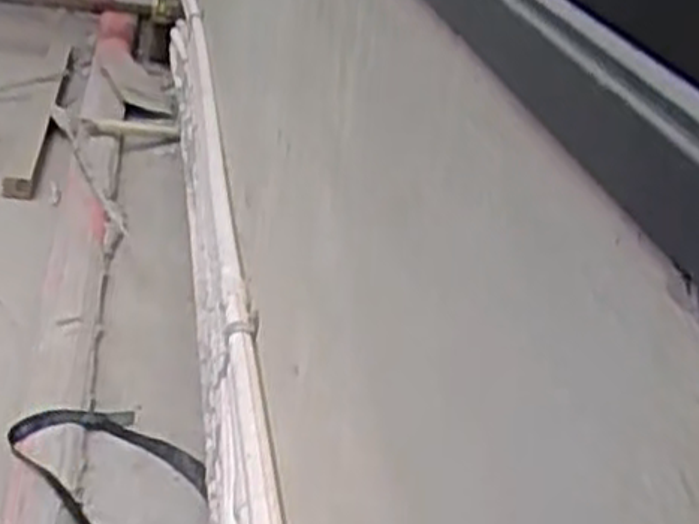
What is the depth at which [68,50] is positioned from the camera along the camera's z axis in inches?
80.69

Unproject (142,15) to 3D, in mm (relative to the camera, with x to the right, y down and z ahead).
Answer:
(-412, -491, 2152)

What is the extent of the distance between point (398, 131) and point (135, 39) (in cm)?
163.5

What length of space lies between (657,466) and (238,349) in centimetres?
79.5

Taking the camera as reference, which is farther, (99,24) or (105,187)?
(99,24)

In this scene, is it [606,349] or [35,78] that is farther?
[35,78]

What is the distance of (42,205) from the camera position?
1677mm

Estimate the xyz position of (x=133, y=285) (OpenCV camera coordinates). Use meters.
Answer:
(-0.303, 0.032, 1.506)

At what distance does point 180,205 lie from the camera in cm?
171.6

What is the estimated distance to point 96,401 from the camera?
133.4 centimetres

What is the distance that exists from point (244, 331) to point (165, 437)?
0.965 ft

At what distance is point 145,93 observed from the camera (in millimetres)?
2008

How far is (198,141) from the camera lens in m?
1.792

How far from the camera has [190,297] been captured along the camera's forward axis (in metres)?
1.440

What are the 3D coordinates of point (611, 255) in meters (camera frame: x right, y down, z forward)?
(0.074, -0.002, 0.309)

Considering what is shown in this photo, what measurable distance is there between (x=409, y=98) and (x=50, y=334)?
910 mm

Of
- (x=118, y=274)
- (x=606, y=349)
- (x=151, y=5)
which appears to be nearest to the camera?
(x=606, y=349)

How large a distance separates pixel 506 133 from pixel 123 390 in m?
1.035

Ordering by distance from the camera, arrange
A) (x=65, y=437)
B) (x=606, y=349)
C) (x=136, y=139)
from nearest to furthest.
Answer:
1. (x=606, y=349)
2. (x=65, y=437)
3. (x=136, y=139)

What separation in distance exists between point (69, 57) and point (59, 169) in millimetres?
385

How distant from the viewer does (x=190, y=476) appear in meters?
1.215

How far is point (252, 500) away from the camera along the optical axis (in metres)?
0.845

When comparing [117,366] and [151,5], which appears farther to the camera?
[151,5]
